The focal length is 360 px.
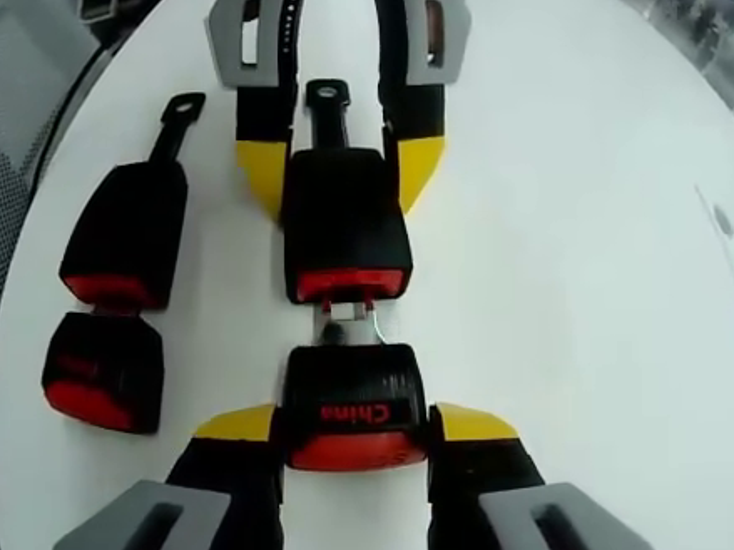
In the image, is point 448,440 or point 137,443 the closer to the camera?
point 448,440

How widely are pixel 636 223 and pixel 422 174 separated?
18.6 centimetres

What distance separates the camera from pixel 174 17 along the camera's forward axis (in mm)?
263

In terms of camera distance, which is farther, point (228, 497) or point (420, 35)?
point (420, 35)

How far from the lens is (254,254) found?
0.523 ft

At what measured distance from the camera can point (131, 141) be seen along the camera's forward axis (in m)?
0.184

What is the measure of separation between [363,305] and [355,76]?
0.173m

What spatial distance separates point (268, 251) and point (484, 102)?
18.7 centimetres

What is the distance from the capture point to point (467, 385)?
14.5cm

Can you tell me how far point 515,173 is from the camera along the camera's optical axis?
0.204m

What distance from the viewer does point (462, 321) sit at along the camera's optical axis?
0.158 meters

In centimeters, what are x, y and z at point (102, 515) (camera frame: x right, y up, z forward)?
(-5.1, -4.9, 4.3)

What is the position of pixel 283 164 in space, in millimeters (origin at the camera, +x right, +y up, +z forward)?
(-34, 46, 140)

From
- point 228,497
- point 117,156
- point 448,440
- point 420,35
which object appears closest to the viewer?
point 228,497

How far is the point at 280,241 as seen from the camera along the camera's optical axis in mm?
164

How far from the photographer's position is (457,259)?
17.2 cm

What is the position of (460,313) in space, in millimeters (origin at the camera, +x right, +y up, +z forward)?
(43, -18, 160)

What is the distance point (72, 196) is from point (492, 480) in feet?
0.816

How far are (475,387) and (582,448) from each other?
0.070m

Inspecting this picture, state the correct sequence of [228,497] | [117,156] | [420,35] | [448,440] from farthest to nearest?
[117,156] > [420,35] > [448,440] > [228,497]

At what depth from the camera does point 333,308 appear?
14.3cm

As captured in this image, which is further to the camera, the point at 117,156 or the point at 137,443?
the point at 117,156

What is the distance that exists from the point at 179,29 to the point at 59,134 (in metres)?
0.165
